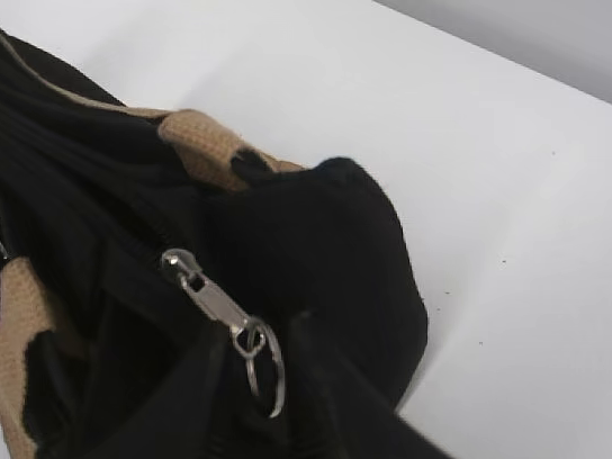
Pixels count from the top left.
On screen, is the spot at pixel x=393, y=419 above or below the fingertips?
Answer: Below.
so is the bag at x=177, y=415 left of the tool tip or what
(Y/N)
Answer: Y.
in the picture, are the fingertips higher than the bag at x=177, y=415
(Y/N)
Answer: Y.
